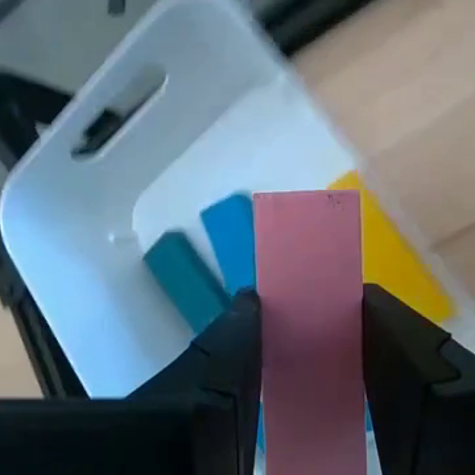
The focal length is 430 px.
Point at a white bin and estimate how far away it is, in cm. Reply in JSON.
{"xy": [230, 132], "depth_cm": 23.1}
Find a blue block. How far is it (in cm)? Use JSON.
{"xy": [227, 217], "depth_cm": 21.4}
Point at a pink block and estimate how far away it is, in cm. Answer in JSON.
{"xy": [306, 219], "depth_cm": 10.3}
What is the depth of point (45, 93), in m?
0.28
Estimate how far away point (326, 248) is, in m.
0.10
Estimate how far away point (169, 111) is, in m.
0.20
